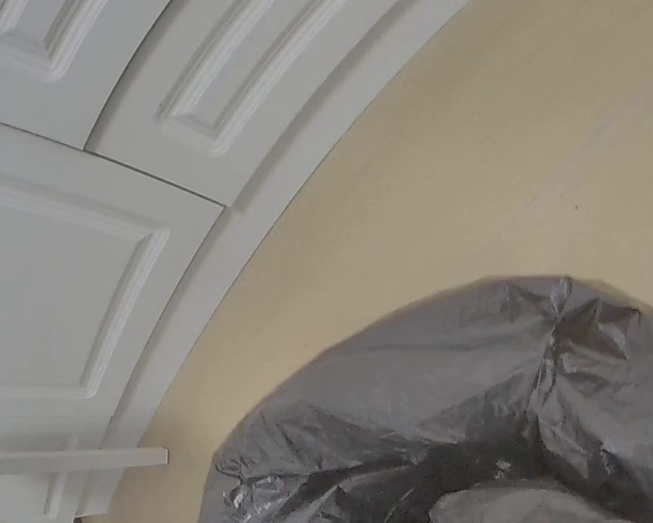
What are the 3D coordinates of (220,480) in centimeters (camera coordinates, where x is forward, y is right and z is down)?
(14.0, -4.5, 8.3)

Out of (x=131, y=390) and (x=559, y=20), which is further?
(x=131, y=390)

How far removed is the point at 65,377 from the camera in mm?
508

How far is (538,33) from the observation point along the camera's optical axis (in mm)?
391

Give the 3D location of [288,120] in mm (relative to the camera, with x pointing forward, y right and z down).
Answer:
(467, -46, -162)

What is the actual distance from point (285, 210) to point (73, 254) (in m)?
0.269

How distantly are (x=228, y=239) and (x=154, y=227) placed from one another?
0.105 metres

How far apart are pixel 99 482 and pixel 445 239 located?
2.663 ft

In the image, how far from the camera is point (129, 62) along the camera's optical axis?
1.123 feet

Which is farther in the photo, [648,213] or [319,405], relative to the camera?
[648,213]

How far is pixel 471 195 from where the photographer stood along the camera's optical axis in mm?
385

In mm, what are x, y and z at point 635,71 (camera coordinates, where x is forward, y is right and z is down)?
(309, 283, -208)

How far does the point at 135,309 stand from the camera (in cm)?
51.6

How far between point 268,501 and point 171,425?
585 mm

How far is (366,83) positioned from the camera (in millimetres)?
491

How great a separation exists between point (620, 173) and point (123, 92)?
451 mm

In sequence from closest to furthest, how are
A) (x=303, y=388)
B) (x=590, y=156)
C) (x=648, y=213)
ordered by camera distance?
(x=303, y=388) < (x=648, y=213) < (x=590, y=156)

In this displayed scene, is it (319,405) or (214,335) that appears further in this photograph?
(214,335)

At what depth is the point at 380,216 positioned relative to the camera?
0.452 meters

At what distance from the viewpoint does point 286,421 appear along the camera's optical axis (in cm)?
12.8

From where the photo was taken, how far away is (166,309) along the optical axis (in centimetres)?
55.2

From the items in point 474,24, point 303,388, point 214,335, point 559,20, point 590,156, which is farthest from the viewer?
point 214,335

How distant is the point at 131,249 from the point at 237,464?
394 millimetres
